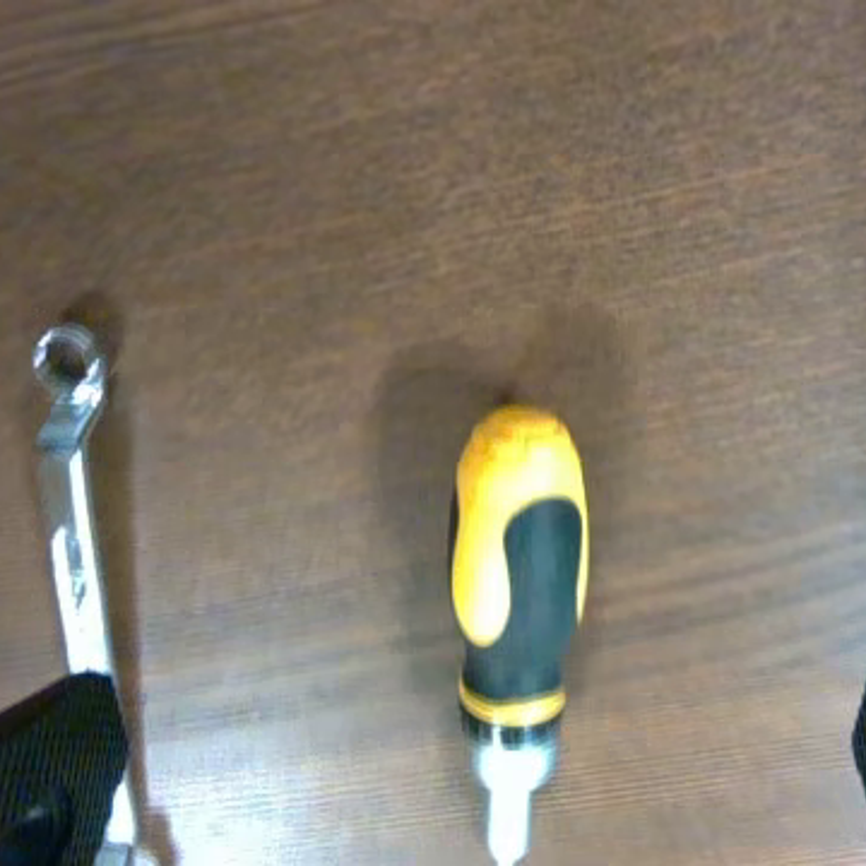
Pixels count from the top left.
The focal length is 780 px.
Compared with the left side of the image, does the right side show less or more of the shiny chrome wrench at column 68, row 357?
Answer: Less
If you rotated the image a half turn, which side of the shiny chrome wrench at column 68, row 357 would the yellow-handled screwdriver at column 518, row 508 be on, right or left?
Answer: Left
